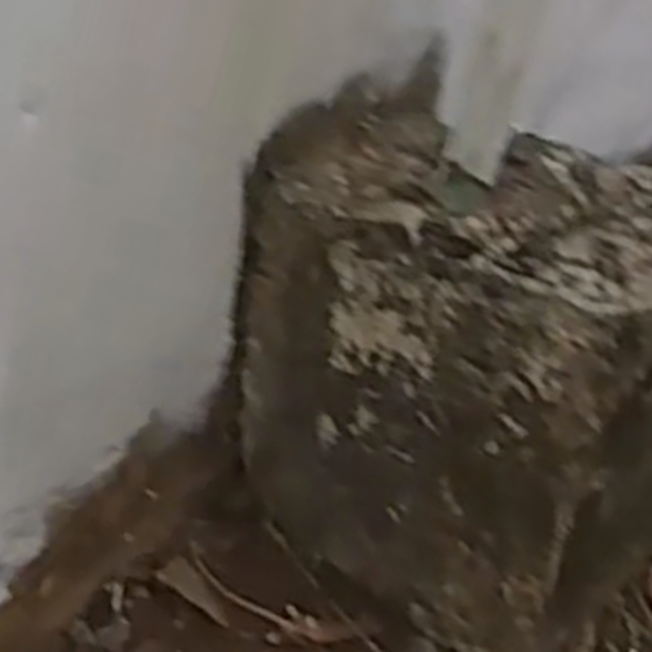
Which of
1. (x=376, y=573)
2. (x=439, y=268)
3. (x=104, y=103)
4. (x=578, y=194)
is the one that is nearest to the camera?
(x=104, y=103)

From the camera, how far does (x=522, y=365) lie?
736 mm

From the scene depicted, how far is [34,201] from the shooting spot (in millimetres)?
662

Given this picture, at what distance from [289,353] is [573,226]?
22.8 cm

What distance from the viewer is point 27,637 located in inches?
33.74

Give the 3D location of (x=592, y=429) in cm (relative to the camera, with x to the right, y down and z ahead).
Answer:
(15.5, 6.0, 72.3)

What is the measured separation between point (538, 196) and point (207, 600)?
14.70 inches

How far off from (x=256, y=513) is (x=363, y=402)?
0.538ft

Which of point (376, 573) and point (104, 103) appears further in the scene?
point (376, 573)

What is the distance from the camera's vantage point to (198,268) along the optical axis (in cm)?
82.6

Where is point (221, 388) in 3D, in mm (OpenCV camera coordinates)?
(-80, 48, 922)

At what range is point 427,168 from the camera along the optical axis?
0.852 meters

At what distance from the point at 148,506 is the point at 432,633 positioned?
0.768 ft

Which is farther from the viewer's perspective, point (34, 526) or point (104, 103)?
point (34, 526)

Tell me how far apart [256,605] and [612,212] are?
0.380 m

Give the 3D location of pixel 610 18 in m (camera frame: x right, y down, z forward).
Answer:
(0.275, -0.298, 1.182)

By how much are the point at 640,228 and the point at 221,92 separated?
28.6cm

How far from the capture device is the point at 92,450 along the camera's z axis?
0.825m

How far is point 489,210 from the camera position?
31.80 inches

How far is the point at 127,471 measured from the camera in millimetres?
872

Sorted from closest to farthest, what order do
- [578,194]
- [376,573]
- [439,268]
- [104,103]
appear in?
1. [104,103]
2. [439,268]
3. [578,194]
4. [376,573]

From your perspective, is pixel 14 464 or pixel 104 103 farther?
pixel 14 464

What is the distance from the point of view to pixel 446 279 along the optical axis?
2.456 ft
